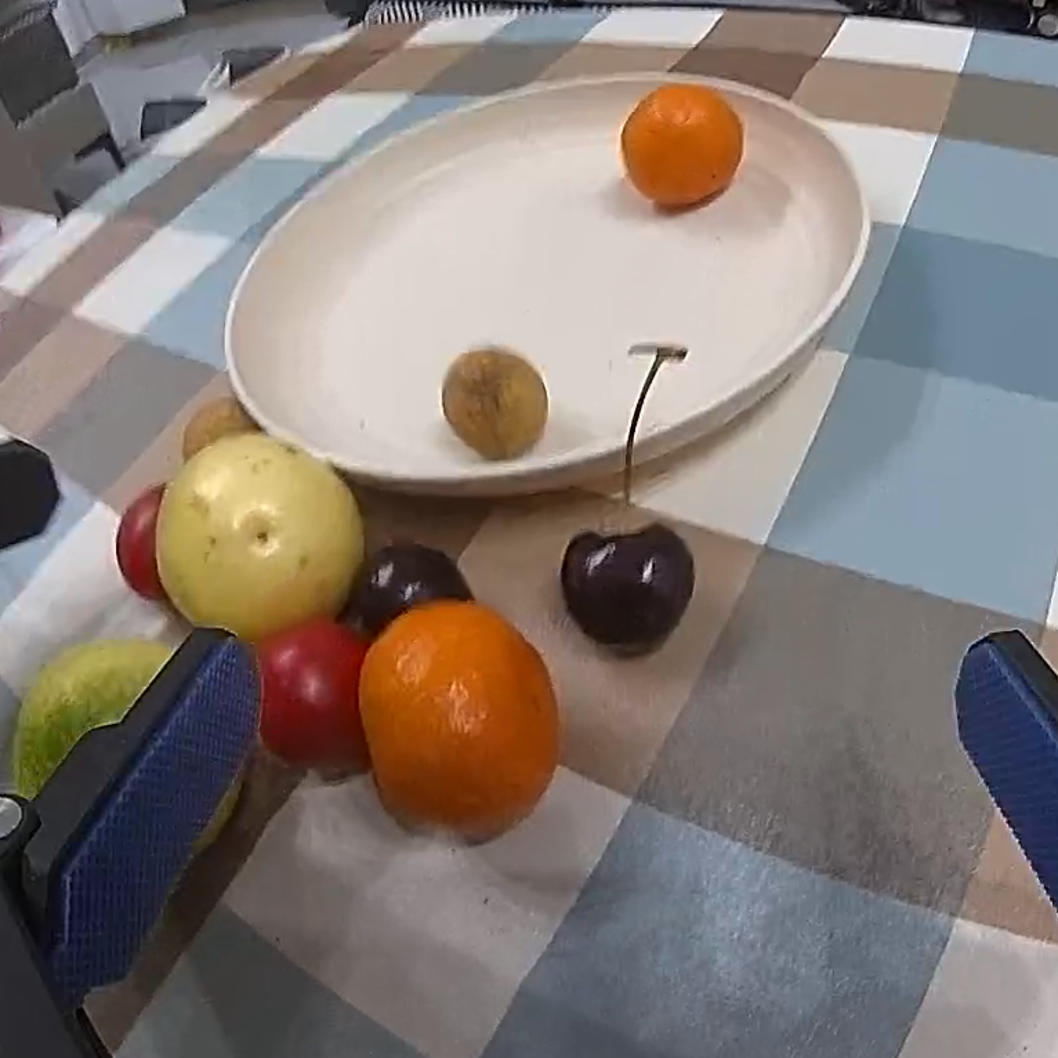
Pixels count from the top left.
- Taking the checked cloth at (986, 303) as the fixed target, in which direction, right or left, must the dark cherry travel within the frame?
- right
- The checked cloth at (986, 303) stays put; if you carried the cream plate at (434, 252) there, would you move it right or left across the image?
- right
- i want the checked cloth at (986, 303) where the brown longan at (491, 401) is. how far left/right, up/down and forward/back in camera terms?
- 15.2 cm left, then 3.1 cm down, then 2.6 cm back
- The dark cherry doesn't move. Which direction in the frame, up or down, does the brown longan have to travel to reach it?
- down
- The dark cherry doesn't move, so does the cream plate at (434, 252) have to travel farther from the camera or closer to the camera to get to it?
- closer
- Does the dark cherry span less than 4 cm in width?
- yes
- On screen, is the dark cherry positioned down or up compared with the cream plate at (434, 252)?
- down
